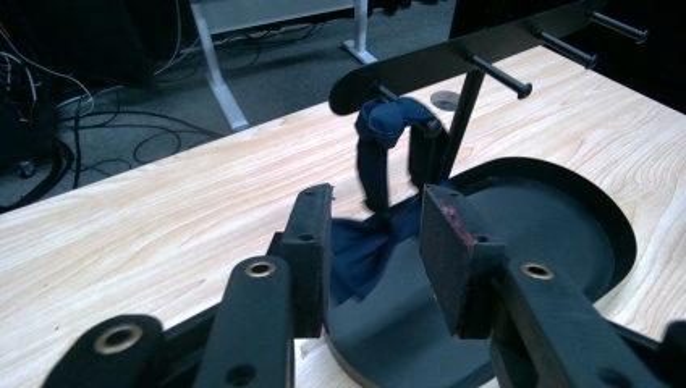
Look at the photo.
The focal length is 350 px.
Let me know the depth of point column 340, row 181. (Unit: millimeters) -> 384 mm
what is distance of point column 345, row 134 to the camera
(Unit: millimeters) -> 435 mm
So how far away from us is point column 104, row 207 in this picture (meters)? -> 0.357 m
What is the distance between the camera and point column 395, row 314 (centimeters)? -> 28.5 cm
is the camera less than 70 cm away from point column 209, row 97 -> no
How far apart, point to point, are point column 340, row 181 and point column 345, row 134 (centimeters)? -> 7.9 cm
